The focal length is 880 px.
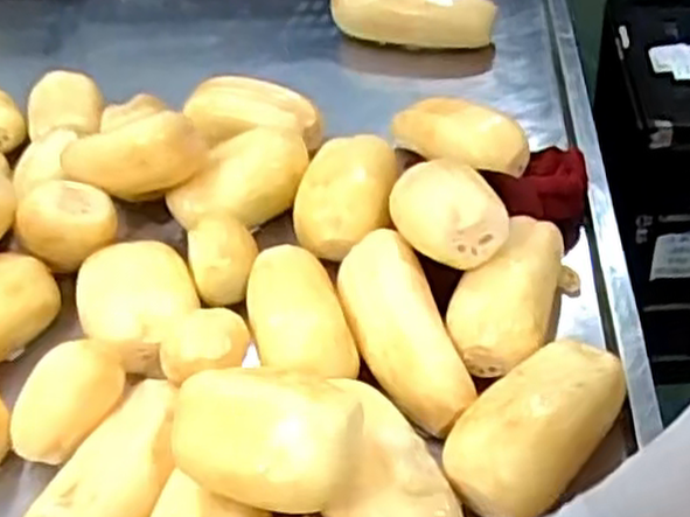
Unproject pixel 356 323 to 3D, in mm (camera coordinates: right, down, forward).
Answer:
(10, 49, 662)

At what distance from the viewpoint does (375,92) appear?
39.20 inches

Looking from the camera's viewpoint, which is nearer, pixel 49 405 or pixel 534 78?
pixel 49 405

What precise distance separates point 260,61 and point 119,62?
17.4cm

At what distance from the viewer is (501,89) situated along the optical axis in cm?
93.0

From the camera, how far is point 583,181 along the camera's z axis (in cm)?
75.9

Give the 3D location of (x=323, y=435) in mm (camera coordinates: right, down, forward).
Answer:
(-11, 100, 501)

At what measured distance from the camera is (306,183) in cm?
74.6

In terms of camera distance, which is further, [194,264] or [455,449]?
[194,264]

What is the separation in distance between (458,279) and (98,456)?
28.1cm

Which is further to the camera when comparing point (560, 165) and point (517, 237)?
point (560, 165)

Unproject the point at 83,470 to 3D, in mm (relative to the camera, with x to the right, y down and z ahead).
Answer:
(-167, 137, 590)

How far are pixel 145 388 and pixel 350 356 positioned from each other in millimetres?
148

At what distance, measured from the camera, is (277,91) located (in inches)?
34.37

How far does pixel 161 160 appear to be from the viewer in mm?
731

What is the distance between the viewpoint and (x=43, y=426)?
2.080 feet

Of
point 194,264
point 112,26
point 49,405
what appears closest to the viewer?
point 49,405

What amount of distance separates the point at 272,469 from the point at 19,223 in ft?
1.182

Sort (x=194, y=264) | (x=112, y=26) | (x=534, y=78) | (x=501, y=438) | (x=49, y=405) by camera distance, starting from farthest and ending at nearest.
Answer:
(x=112, y=26)
(x=534, y=78)
(x=194, y=264)
(x=49, y=405)
(x=501, y=438)

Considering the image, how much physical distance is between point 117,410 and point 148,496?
96mm

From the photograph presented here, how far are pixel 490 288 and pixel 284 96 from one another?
13.02 inches

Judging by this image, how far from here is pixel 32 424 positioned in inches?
24.87

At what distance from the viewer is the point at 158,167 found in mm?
734
